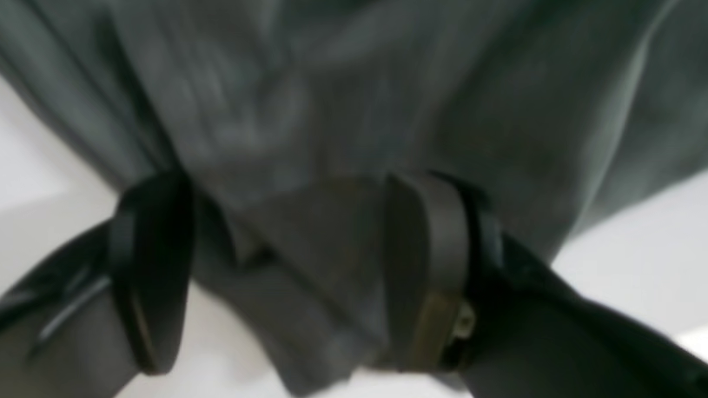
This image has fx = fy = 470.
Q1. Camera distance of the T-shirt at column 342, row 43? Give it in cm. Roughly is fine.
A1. About 11cm.

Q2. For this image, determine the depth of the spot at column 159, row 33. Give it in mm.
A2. About 99mm.

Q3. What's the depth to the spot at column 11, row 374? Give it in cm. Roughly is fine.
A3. About 6cm.

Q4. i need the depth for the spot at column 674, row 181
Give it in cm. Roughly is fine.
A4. About 13cm.

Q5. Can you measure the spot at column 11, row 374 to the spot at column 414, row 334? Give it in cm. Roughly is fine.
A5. About 6cm.

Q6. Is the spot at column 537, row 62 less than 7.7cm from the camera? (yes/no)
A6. No.

